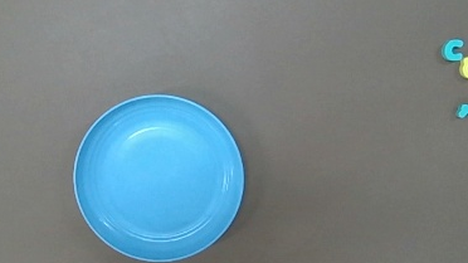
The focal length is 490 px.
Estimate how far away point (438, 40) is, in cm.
56.1
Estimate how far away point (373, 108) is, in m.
0.572
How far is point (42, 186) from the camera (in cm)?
59.4
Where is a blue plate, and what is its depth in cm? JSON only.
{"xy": [159, 174], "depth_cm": 58.1}
